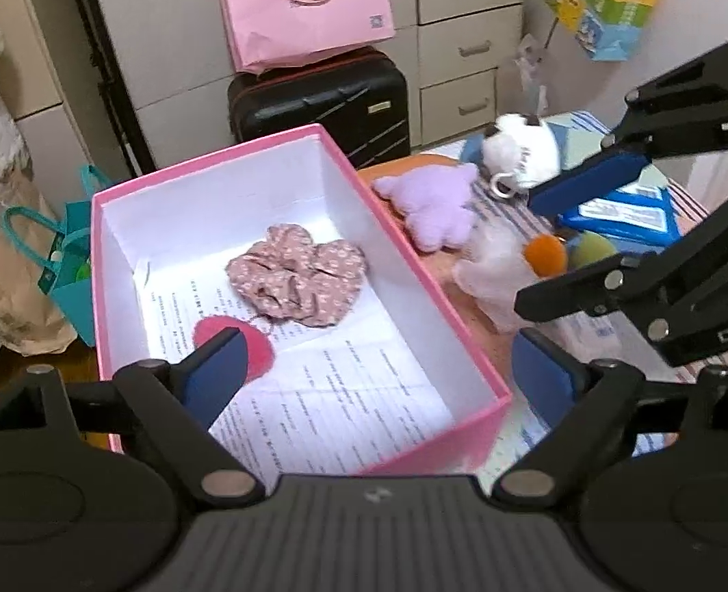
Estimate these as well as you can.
Of the spot at column 447, row 439 and the spot at column 278, row 129, which lies nearer to the camera?
Options: the spot at column 278, row 129 | the spot at column 447, row 439
Answer: the spot at column 447, row 439
Report the depth value at the spot at column 249, row 112.
Options: 488 mm | 897 mm
Answer: 897 mm
At what distance from the camera does the spot at column 150, row 391 appear?
Options: 96 mm | 177 mm | 52 mm
Answer: 96 mm
What distance is there between the spot at column 204, row 324 and the spot at column 150, row 391?
Options: 1407 mm | 294 mm | 643 mm | 134 mm
Answer: 294 mm
What's the distance from my viewpoint to the spot at column 511, row 265?
Options: 383 mm | 1329 mm | 2477 mm | 713 mm
Answer: 383 mm
